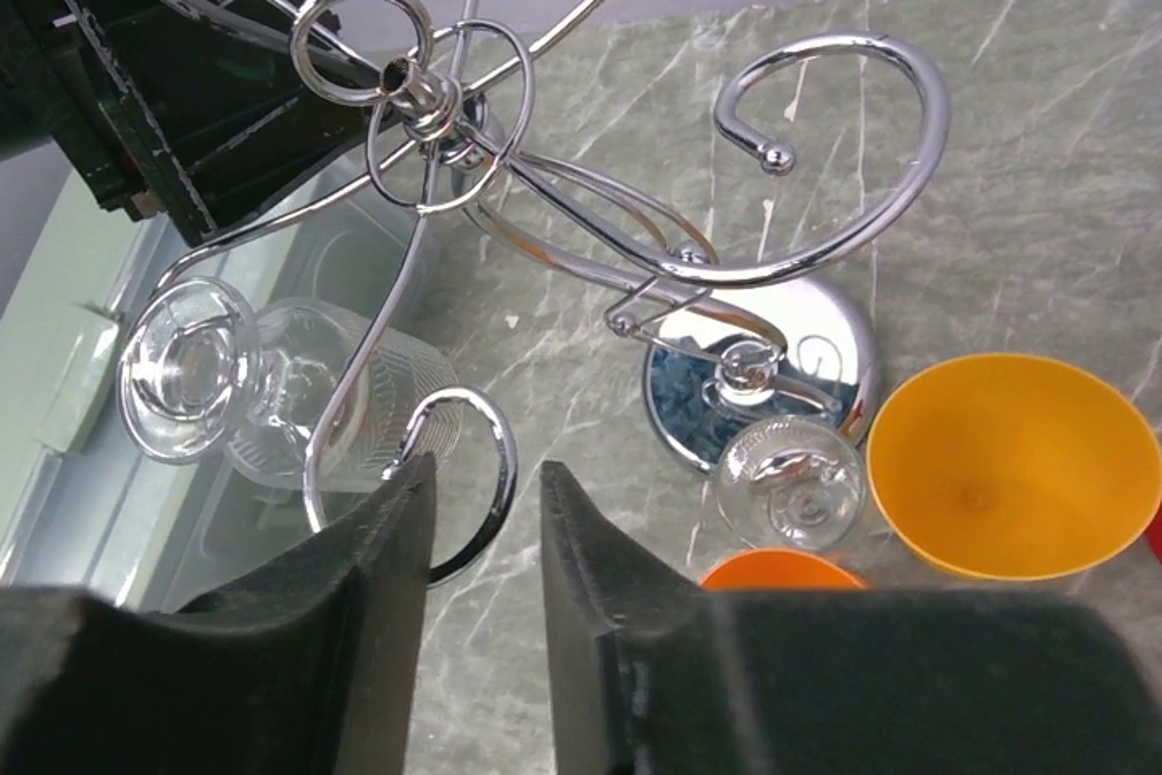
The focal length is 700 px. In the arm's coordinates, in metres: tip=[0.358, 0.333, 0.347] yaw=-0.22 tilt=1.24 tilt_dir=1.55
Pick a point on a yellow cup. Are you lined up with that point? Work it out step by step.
Yellow cup: pixel (1015, 467)
Going straight down, the gripper lands at: (788, 564)
Gap right in the image ≈ 0.114 m
Gap up in the image ≈ 0.031 m
Image right, in the arm's axes = (cos(yaw), sin(yaw)) = (cos(-0.22), sin(-0.22)) = (0.976, -0.218)
Image up, in the arm's axes = (-sin(yaw), cos(yaw)) = (0.218, 0.976)
Move = gap right × image right + gap up × image up = 0.114 × (0.976, -0.218) + 0.031 × (0.218, 0.976) = (0.118, 0.005) m
Goal = tip + move = (0.358, 0.333) + (0.118, 0.005) = (0.476, 0.338) m
Length of the move = √(0.118² + 0.005²) = 0.118 m
Lined up (within 0.02 m)? 0.118 ≥ 0.02, so no
